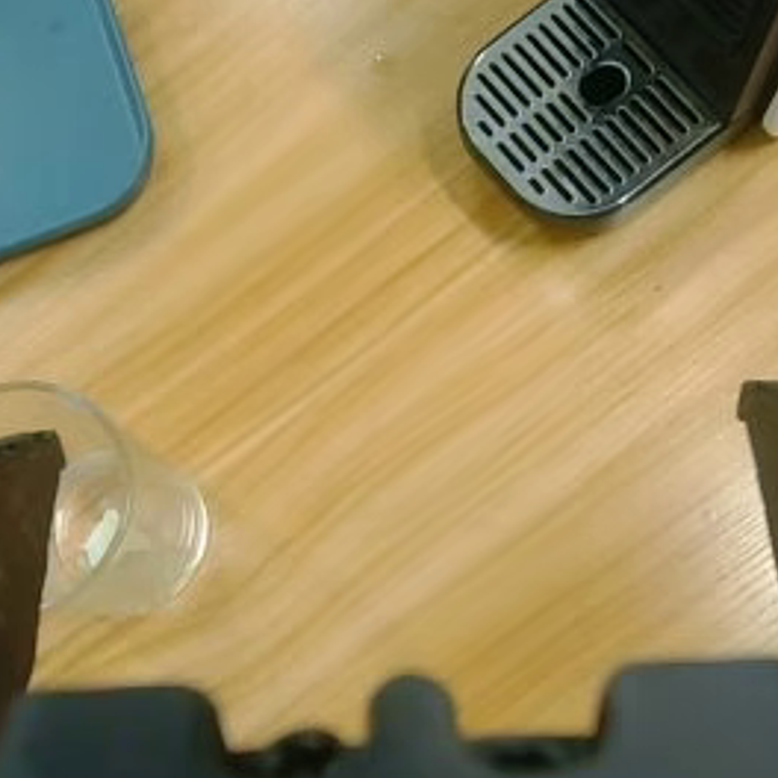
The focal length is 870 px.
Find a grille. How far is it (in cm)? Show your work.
Position in the image: (579, 116)
Opposite edges: (501, 35), (647, 188)
Size in the image = sqrt((647 - 501)^2 + (188 - 35)^2) = 211 px
Real size: about 8.4 cm
Depth = focal length * real size / size in the image = 870 * 8.4 / 211 = 34.6 cm
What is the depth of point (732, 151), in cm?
34.6
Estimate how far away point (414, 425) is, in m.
0.340
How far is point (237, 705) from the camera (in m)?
0.329
